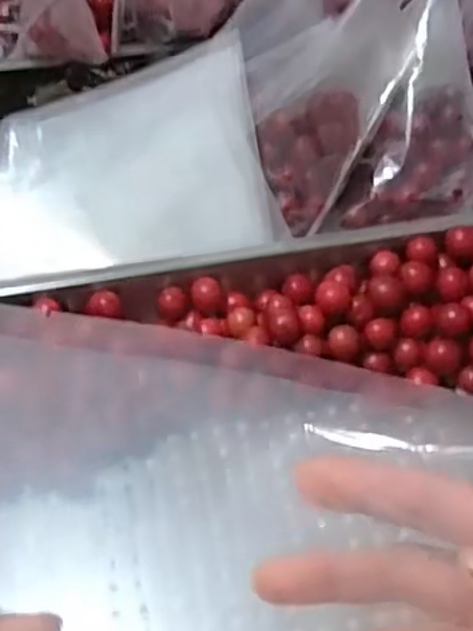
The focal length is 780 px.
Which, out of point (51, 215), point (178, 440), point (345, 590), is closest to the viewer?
point (345, 590)

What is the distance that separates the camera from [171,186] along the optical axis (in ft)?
2.028

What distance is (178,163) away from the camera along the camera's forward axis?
0.615 metres

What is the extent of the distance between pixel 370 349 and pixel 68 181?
299mm

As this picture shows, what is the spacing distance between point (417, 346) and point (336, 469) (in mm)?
307

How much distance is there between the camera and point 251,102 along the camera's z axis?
595mm

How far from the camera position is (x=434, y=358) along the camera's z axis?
52.7 cm

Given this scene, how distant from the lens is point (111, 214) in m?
0.639

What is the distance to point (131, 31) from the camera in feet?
2.686

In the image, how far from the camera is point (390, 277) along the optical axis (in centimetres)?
55.5

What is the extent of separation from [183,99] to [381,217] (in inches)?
7.02

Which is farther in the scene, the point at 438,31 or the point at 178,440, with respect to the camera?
the point at 438,31

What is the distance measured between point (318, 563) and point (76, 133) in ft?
1.638

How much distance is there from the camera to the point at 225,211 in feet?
1.956

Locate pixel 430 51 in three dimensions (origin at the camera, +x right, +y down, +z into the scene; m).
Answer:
(0.154, -0.209, 0.638)

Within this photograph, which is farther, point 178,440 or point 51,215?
point 51,215

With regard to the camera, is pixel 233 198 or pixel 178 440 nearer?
pixel 178 440

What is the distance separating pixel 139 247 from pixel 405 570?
433 mm

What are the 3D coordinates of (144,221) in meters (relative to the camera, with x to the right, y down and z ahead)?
(-0.074, -0.075, 0.627)

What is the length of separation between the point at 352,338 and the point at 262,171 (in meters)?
0.147

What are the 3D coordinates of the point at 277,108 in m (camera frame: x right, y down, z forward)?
(0.030, -0.154, 0.596)

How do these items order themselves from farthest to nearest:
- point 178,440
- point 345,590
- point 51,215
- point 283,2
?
point 51,215, point 283,2, point 178,440, point 345,590

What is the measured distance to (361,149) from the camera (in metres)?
0.623
